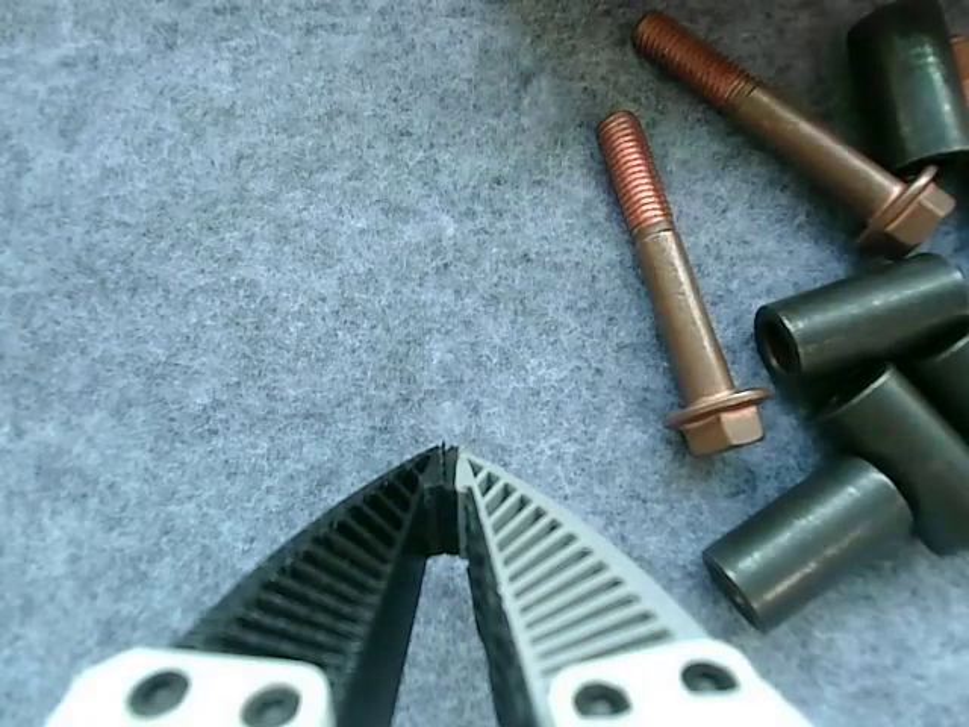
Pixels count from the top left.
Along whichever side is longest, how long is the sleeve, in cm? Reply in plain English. Probably 3.3 cm.
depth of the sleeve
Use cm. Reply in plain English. 11.6 cm from the camera.
